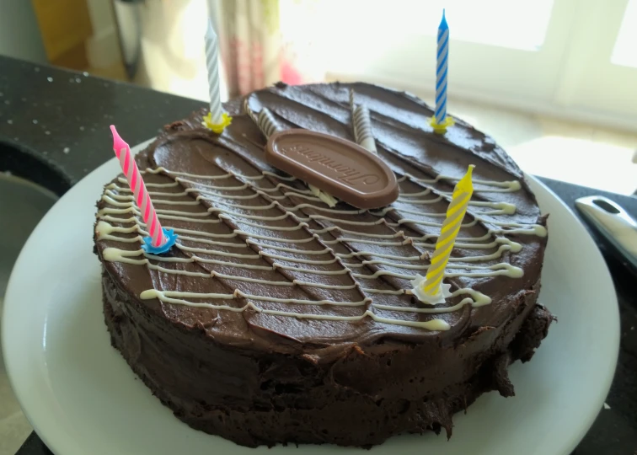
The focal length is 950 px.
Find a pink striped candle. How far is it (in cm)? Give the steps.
Pixel: (138, 189)
Opposite edges: (111, 125), (161, 245)
Apparent size = sqrt((161 - 111)**2 + (245 - 125)**2) = 130 px
Physical size ~ 5.5 cm
Distance from the camera = focal length * physical size / apparent size = 950 * 5.5 / 130 = 40.2 cm
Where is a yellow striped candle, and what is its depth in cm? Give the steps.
Pixel: (447, 235)
Opposite edges: (427, 296), (471, 166)
Apparent size = sqrt((471 - 427)**2 + (296 - 166)**2) = 137 px
Physical size ~ 5.5 cm
Distance from the camera = focal length * physical size / apparent size = 950 * 5.5 / 137 = 38.1 cm
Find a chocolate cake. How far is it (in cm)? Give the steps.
Pixel: (320, 275)
Opposite edges: (104, 279), (539, 275)
Apparent size = sqrt((539 - 104)**2 + (279 - 275)**2) = 435 px
Physical size ~ 19.1 cm
Distance from the camera = focal length * physical size / apparent size = 950 * 19.1 / 435 = 41.7 cm
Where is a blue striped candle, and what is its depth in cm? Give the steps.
Pixel: (441, 78)
Opposite edges: (440, 132), (443, 9)
Apparent size = sqrt((443 - 440)**2 + (132 - 9)**2) = 123 px
Physical size ~ 6.5 cm
Distance from the camera = focal length * physical size / apparent size = 950 * 6.5 / 123 = 50.2 cm
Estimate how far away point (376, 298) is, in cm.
40.8
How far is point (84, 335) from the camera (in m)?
0.44
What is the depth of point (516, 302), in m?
0.41
